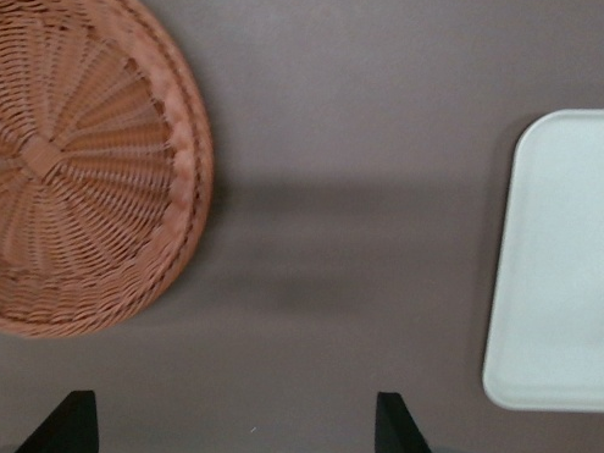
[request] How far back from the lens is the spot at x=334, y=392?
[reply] 45.2 centimetres
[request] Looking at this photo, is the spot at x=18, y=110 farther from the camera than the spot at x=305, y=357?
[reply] no
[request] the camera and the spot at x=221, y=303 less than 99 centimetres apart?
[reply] yes
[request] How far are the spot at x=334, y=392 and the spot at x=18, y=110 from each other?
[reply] 37.3 centimetres
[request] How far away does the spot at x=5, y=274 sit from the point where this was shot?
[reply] 40.3 centimetres
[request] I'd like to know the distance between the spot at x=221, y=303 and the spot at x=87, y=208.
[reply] 14.3 centimetres
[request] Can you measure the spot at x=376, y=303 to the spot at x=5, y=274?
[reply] 33.2 centimetres
